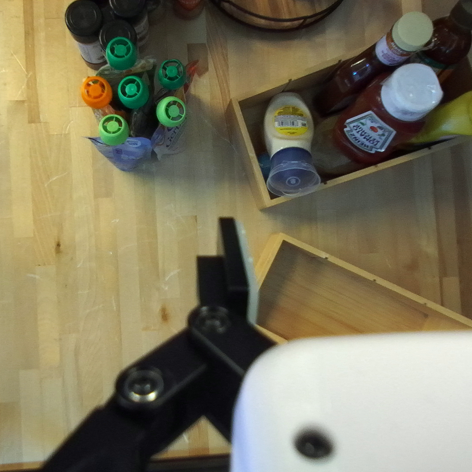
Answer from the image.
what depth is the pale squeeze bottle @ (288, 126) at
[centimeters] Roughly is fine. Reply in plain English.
Relative to the camera, the pale squeeze bottle @ (288, 126) sits at a depth of 57 centimeters.
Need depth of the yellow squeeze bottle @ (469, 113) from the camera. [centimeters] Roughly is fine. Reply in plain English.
From the viewpoint of this photo, the yellow squeeze bottle @ (469, 113) is 48 centimeters away.
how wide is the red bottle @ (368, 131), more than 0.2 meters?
No.
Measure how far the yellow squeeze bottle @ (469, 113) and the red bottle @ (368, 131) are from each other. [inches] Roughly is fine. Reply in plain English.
The real-world distance between the yellow squeeze bottle @ (469, 113) and the red bottle @ (368, 131) is approximately 4 inches.
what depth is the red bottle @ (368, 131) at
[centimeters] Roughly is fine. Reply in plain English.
In this image, the depth of the red bottle @ (368, 131) is roughly 52 centimeters.
